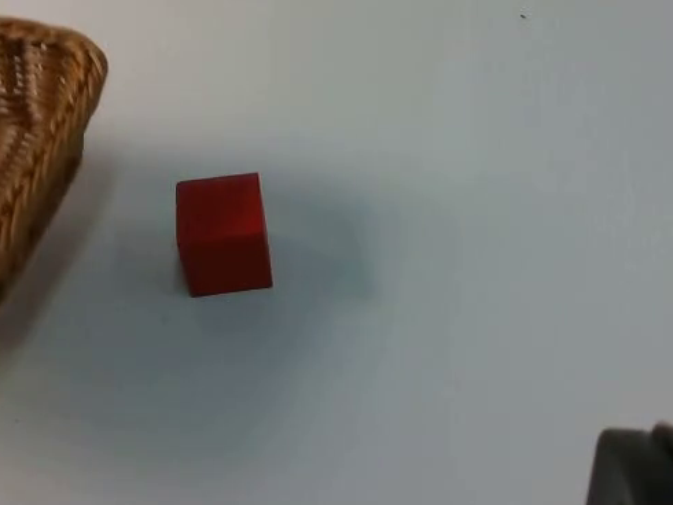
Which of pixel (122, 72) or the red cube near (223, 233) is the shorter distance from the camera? The red cube near (223, 233).
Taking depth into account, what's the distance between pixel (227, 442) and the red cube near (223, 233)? About 11.3 centimetres.
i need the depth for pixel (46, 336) About 47.9 centimetres.
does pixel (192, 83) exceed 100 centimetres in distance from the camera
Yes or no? No.
